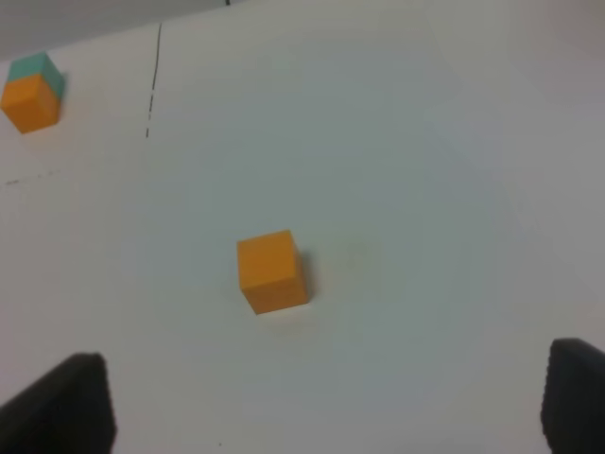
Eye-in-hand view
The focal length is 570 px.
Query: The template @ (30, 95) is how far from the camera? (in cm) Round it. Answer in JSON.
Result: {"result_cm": 59}
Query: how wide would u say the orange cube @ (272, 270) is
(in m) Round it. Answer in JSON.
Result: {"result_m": 0.04}
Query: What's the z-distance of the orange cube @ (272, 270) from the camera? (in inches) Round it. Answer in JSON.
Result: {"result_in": 15}
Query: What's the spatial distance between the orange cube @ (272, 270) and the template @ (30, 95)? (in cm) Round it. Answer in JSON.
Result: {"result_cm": 37}
